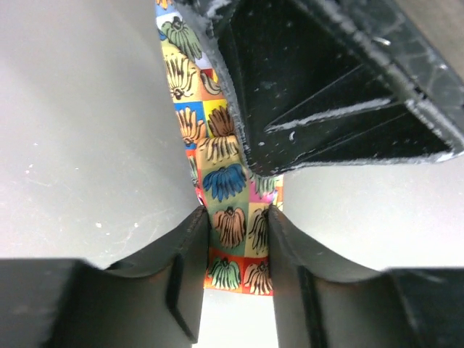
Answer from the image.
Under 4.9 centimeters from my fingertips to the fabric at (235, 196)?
Yes
